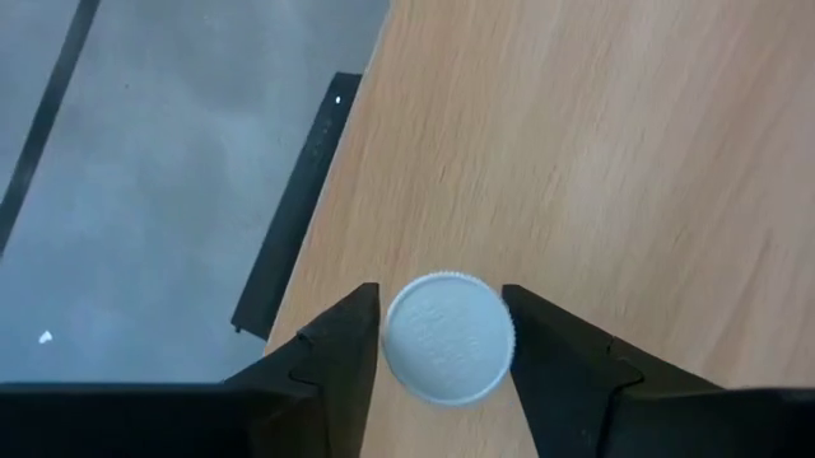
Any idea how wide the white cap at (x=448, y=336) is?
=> 22 millimetres
